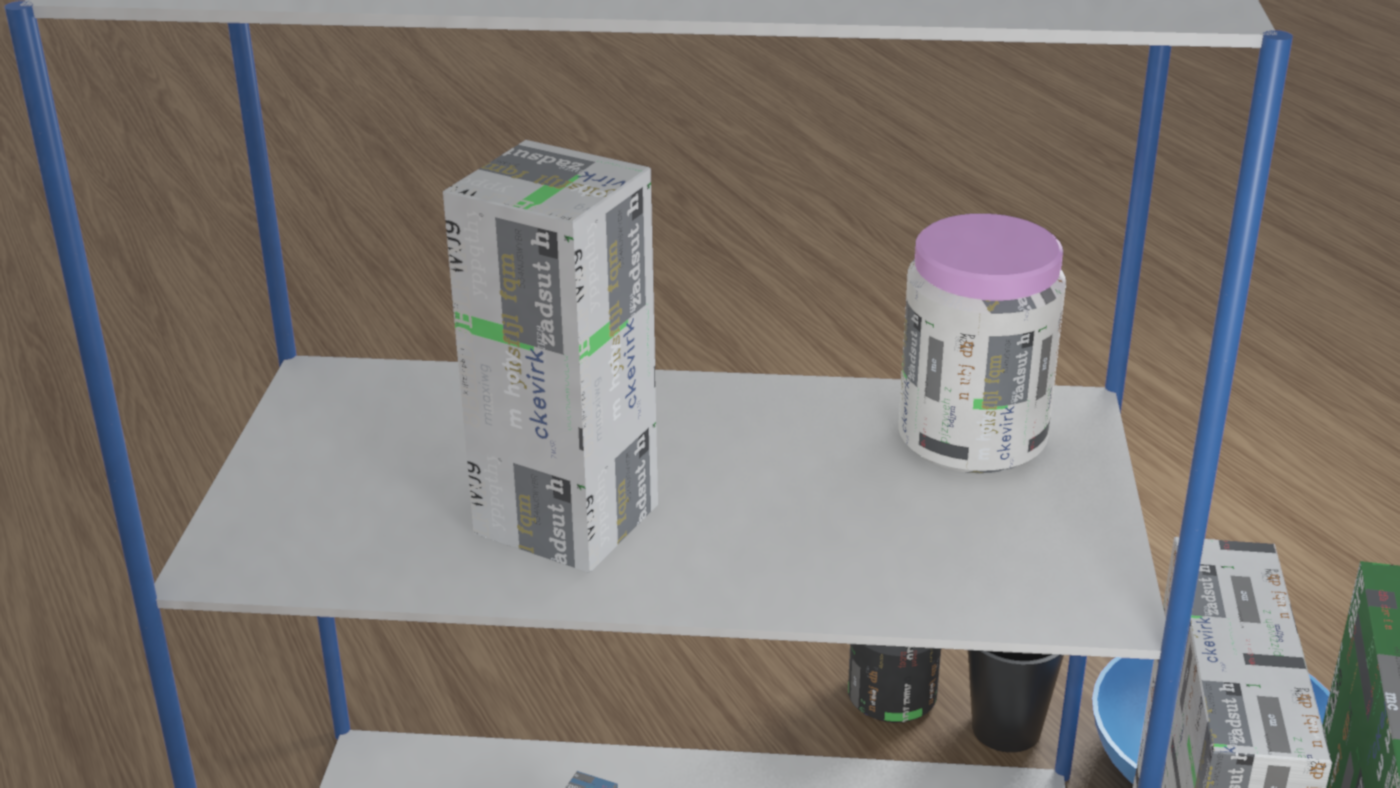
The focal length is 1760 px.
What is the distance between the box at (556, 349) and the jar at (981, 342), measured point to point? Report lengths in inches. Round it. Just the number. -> 9
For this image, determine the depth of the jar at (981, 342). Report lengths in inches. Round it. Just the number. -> 37
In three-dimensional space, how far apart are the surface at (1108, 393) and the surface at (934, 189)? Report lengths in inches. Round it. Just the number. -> 40
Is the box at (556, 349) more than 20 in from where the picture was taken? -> Yes.
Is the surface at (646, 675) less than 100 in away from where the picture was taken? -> Yes.
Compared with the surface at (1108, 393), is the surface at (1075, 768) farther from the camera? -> Yes.
